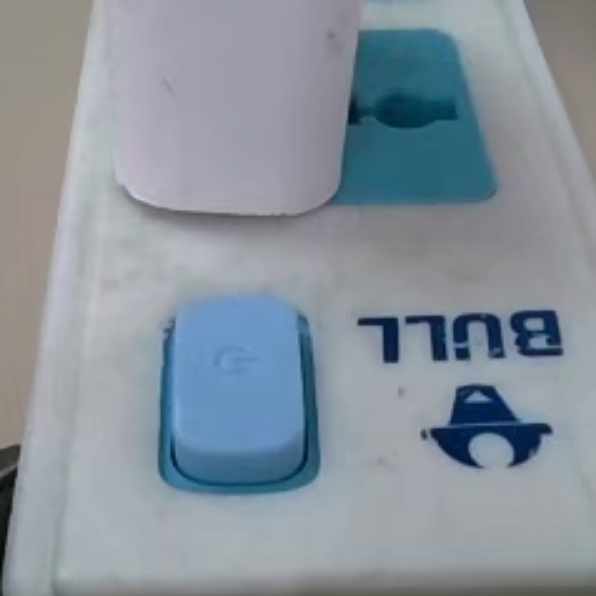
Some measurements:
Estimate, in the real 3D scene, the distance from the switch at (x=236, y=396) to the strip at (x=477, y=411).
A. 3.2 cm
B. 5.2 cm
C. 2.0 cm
C. 2.0 cm
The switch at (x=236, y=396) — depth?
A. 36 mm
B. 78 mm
B. 78 mm
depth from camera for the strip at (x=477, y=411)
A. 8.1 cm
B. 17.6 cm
A. 8.1 cm
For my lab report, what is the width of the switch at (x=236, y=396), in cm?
1.3 cm
